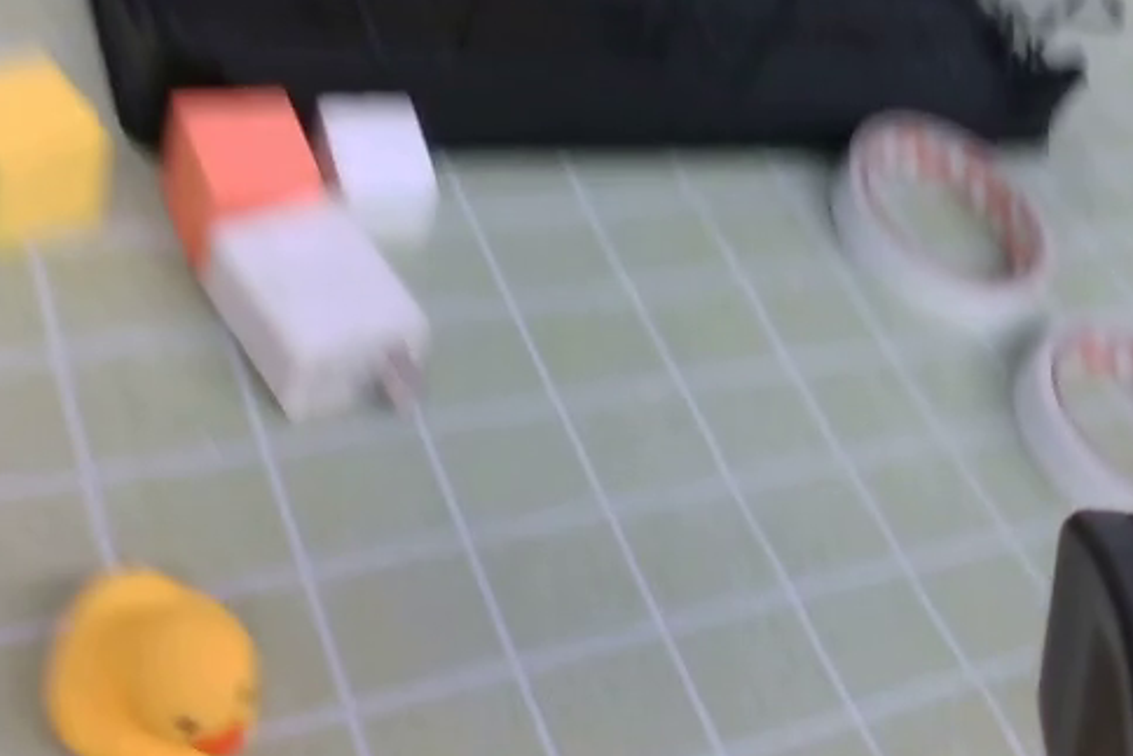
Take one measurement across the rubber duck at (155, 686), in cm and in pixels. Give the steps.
Real span ~ 5.3 cm
Edges: (57, 640), (250, 731)
Span in the image = sqrt((250 - 57)**2 + (731 - 640)**2) = 213 px
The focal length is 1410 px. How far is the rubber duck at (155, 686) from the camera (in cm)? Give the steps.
Depth = focal length * real span / span in the image = 1410 * 5.3 / 213 = 35.1 cm
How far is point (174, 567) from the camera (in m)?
0.38
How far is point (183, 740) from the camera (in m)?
0.33
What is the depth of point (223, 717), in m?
0.33
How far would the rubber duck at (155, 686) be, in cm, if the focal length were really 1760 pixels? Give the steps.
Depth = focal length * real span / span in the image = 1760 * 5.3 / 213 = 43.8 cm
